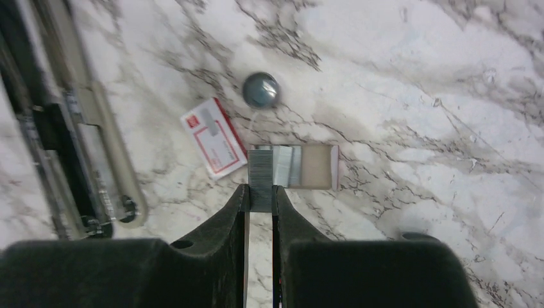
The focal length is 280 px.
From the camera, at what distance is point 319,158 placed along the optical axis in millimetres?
250

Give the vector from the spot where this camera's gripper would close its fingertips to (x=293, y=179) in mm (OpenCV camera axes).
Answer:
(23, 3, 100)

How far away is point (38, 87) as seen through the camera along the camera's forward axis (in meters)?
0.28

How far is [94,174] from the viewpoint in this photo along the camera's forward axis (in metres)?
0.27

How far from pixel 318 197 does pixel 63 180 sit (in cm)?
25.1

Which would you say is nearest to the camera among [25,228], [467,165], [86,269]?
[86,269]

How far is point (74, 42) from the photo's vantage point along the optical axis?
0.886 feet

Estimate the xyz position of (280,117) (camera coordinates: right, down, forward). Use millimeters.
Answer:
(6, -35, 254)

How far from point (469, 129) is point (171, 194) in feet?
0.90

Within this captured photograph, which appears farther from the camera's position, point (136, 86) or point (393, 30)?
point (136, 86)

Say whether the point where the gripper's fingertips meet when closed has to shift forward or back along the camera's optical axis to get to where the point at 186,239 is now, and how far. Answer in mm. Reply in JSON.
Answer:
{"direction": "back", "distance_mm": 72}

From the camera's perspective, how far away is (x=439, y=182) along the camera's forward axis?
0.772ft

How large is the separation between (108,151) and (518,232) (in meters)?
0.38

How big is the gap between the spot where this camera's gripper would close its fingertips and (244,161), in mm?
104

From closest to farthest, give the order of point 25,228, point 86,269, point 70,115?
point 86,269
point 70,115
point 25,228

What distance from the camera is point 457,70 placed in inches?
8.98

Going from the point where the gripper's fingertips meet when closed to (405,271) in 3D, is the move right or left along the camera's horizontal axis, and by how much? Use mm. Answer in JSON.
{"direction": "right", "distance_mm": 20}

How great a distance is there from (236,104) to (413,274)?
0.24 metres

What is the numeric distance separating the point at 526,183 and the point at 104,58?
1.314 ft

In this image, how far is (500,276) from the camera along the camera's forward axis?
0.761 ft

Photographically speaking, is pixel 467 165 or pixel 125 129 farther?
pixel 125 129

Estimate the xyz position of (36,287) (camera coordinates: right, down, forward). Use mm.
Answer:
(-26, 15, 31)

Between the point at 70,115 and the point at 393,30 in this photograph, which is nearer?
the point at 393,30

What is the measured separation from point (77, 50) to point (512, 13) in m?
0.39

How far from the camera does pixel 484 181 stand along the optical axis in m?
0.23

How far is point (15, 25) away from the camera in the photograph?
283 mm

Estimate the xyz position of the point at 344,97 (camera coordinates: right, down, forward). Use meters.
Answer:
(0.062, -0.051, 0.244)
